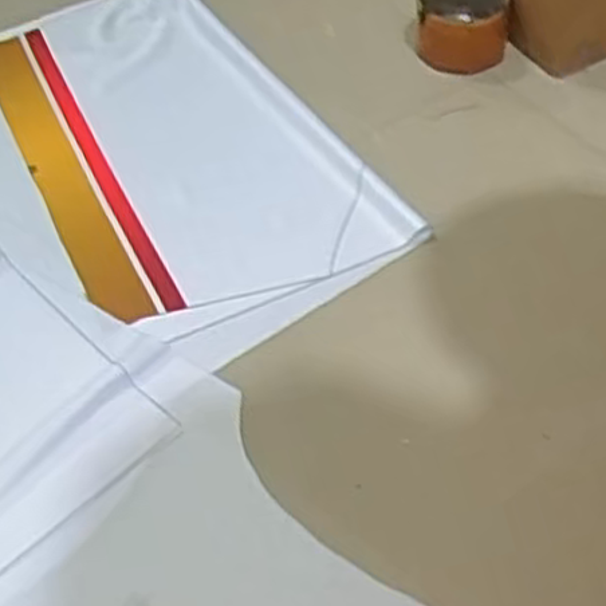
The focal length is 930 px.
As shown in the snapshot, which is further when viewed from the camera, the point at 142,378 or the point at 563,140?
the point at 563,140

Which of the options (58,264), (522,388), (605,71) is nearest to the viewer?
(522,388)

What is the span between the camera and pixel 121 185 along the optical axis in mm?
747

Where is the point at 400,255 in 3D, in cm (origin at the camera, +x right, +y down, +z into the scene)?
(7.1, -3.5, 67.9)

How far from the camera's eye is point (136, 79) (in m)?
0.820

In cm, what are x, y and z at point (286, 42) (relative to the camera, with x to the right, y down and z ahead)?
(-1.8, -29.3, 107.8)

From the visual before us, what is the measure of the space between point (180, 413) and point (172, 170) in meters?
0.225

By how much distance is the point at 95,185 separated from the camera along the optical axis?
0.751m

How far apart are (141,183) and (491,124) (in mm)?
289

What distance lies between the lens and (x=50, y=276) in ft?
2.257

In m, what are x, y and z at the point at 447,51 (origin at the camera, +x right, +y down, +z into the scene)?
(0.126, -0.218, 0.818)

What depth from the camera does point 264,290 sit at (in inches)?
26.40

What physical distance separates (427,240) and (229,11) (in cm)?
50.5

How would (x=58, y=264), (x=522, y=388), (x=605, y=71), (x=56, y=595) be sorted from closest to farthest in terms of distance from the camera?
(x=56, y=595) → (x=522, y=388) → (x=58, y=264) → (x=605, y=71)

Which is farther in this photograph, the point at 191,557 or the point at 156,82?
the point at 156,82

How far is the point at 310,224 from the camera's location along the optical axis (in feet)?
2.323

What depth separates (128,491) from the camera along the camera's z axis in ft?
1.868

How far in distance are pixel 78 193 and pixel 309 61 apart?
43.3 centimetres

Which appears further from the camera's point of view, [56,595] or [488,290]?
[488,290]

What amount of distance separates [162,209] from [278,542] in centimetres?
29.5

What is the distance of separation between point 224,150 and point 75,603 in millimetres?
376

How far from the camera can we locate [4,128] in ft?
2.622

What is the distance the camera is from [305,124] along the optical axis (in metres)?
0.771
